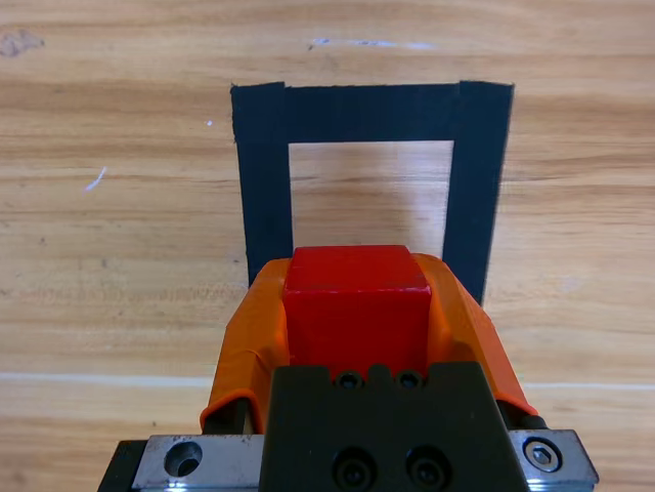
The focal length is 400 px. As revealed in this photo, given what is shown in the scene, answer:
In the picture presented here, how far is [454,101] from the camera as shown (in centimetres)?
14.6

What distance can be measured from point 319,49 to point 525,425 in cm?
13.0

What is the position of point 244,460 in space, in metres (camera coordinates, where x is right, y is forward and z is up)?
(-0.015, 0.070, -0.037)

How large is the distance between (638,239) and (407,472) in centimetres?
15.8

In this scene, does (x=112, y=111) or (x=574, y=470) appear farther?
(x=112, y=111)

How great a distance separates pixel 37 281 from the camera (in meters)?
0.179

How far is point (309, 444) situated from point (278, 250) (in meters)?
0.113

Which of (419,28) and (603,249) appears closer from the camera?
(419,28)

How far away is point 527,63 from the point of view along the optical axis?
0.141m

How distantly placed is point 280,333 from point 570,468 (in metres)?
0.065

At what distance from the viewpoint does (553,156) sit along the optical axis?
0.152 m

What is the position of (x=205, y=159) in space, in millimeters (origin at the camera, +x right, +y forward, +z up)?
(-47, 157, 35)

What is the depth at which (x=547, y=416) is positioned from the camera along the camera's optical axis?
194mm

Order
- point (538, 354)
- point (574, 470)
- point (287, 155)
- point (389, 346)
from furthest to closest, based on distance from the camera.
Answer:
point (538, 354) > point (287, 155) > point (389, 346) > point (574, 470)

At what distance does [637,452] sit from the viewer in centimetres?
20.0

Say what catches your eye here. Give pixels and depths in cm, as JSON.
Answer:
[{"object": "red cube", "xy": [355, 303], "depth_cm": 10.9}]

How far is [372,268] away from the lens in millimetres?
123

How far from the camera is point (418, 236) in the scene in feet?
0.541
